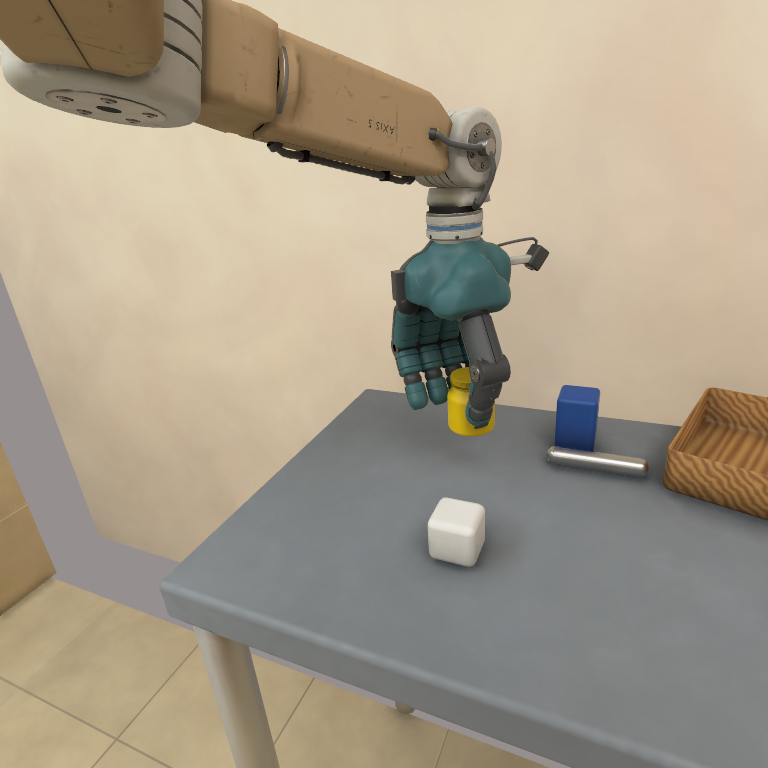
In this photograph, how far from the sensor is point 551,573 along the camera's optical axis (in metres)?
0.52

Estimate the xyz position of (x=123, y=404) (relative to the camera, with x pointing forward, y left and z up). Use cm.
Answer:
(152.7, 74.8, -5.9)

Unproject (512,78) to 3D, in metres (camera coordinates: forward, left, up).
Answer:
(0.801, -0.194, 0.460)

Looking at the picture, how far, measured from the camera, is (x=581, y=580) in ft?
1.67

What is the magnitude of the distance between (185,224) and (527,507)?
37.66 inches

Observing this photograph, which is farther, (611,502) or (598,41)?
(598,41)

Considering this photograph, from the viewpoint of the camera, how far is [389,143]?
44.4cm

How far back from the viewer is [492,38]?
79.1 cm

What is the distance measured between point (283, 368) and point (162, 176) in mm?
485

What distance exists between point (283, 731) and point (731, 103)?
1.44 metres

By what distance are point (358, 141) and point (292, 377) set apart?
83.9cm

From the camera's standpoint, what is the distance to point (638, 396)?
91.5 centimetres

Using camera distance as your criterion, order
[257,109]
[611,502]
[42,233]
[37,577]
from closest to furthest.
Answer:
[257,109] → [611,502] → [42,233] → [37,577]

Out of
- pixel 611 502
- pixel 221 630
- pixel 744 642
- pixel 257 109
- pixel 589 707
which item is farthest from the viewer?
pixel 611 502

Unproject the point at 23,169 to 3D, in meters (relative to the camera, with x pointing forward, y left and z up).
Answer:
(1.309, 0.887, 0.528)

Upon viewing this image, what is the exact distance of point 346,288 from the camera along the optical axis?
1.07m

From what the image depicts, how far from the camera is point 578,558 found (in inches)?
21.11

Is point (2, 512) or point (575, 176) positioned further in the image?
point (2, 512)

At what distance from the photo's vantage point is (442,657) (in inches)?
17.54

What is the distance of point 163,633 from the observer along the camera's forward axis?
1487mm

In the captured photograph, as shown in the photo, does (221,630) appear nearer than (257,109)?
No

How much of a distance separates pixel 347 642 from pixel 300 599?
0.07 metres

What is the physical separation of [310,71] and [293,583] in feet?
1.49
